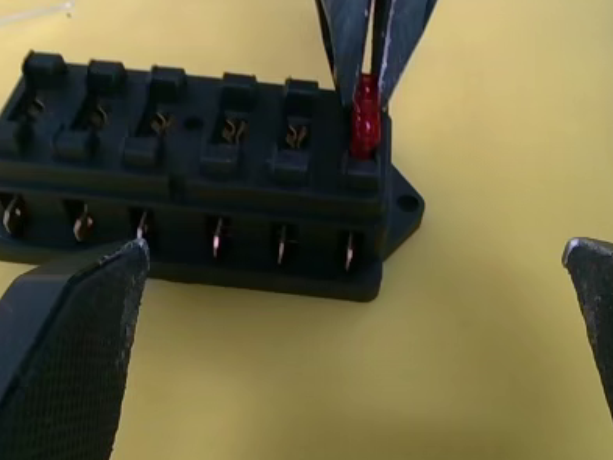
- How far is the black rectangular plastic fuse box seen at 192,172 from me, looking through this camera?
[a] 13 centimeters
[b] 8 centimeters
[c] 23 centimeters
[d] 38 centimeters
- a
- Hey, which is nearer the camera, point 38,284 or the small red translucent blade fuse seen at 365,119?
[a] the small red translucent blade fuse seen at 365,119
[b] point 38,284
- b
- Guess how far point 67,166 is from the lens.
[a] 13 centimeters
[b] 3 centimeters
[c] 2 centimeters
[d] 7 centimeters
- a
